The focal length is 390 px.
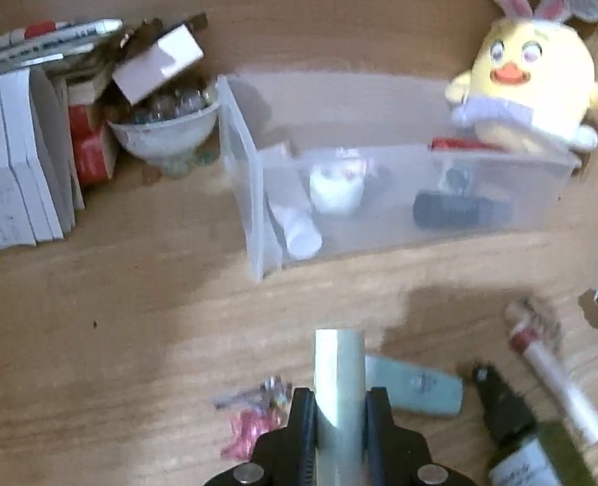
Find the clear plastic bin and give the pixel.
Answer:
(393,211)

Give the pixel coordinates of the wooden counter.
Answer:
(91, 387)

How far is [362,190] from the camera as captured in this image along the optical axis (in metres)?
0.212

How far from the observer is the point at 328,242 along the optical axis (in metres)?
0.235

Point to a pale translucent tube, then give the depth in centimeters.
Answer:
(339, 462), 9.8 centimeters

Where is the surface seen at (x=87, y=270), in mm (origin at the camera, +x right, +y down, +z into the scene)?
(-143, 13, 231)

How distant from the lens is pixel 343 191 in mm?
208

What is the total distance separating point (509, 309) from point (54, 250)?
1.041 feet

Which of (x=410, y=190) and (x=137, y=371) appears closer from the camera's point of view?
(x=137, y=371)

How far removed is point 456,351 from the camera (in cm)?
19.3

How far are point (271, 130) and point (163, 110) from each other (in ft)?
0.324

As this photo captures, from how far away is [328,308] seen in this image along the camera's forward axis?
21.5cm

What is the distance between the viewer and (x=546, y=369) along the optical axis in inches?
6.72

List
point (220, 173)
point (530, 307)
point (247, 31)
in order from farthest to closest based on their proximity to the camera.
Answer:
point (247, 31) > point (220, 173) > point (530, 307)

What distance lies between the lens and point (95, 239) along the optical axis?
25.6cm

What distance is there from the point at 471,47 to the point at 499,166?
0.951 ft

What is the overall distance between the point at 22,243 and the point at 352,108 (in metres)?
0.306

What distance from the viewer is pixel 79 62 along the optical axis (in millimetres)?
220

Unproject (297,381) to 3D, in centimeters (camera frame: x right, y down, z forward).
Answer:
(-0.1, 6.7, 17.8)

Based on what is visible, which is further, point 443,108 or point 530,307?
point 443,108
